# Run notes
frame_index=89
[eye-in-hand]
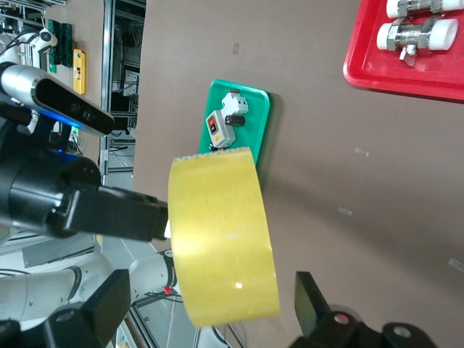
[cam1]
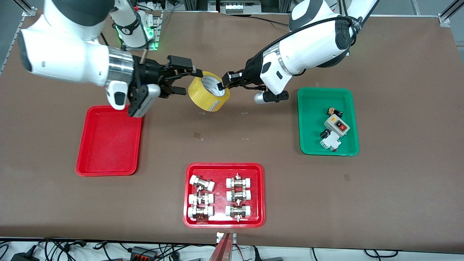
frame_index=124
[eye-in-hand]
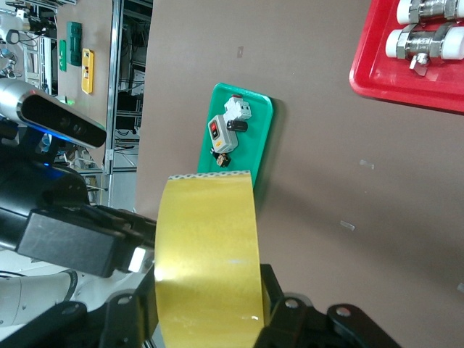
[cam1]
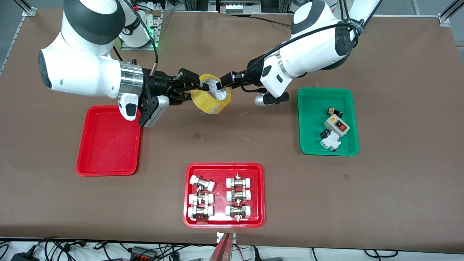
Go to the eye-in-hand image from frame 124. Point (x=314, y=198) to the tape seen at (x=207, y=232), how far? 20.3 inches.
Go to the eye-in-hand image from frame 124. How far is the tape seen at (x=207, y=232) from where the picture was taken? 5.4 inches.
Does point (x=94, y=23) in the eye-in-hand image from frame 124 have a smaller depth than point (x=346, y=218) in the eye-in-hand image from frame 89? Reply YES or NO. NO.
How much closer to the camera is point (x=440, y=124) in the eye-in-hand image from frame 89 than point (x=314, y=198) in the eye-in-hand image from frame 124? 6.8 inches.
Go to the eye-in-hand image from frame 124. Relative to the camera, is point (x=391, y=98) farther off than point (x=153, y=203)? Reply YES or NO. NO.
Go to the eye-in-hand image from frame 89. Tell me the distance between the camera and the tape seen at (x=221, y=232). 5.8 inches.
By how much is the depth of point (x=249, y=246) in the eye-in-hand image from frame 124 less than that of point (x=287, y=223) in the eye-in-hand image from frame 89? 22.5 inches.
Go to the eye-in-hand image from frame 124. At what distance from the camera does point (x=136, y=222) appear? 9.4 inches.
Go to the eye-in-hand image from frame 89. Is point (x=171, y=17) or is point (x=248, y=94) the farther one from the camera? Point (x=171, y=17).
